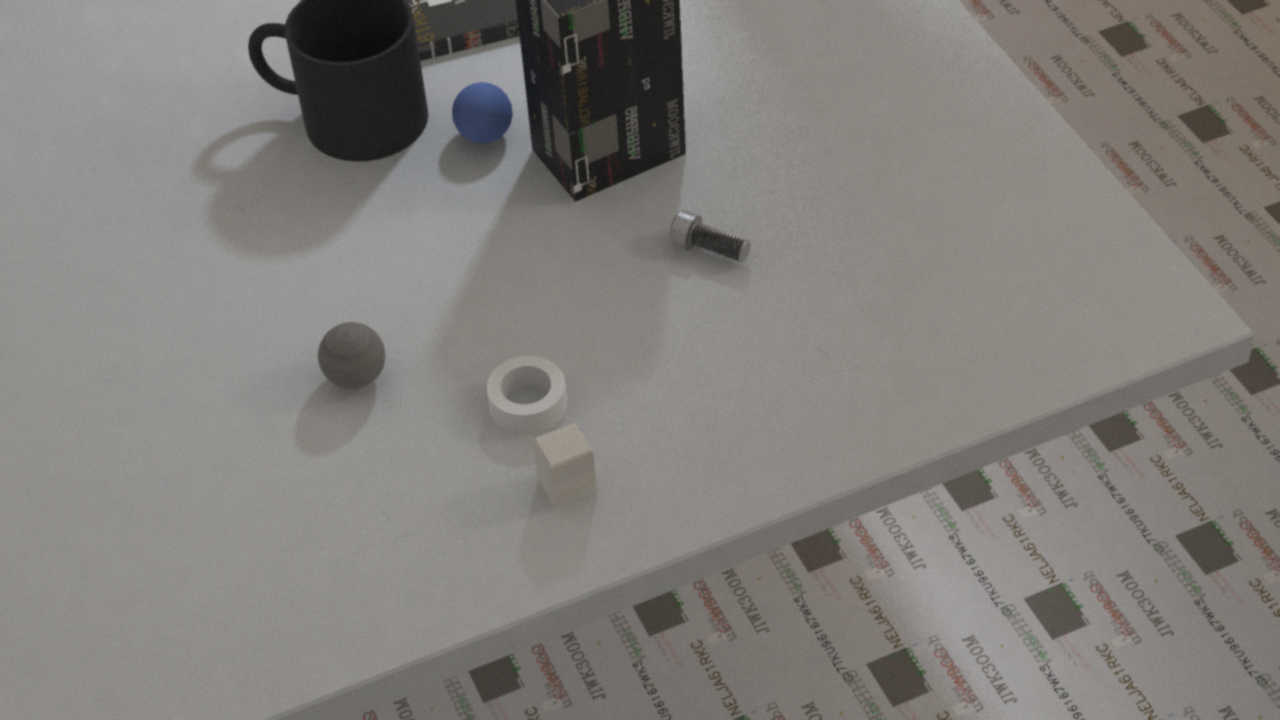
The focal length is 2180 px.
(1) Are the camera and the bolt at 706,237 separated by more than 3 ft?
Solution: Yes
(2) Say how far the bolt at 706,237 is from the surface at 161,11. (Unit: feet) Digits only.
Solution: 1.6
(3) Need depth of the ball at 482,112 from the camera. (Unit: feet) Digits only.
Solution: 5.0
